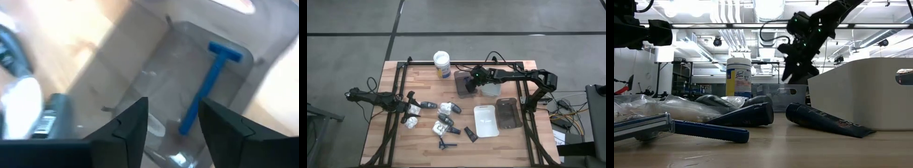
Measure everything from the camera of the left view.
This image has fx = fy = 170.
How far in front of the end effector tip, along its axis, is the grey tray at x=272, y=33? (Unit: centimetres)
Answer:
The grey tray at x=272, y=33 is 10.7 cm ahead.
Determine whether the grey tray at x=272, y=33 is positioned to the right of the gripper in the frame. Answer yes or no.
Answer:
yes
